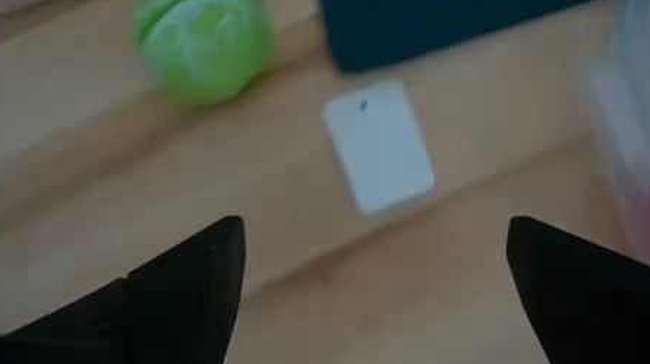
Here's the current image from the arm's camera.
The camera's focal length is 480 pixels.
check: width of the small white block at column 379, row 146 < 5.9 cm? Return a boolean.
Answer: True
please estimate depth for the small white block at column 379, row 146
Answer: 7.7 in
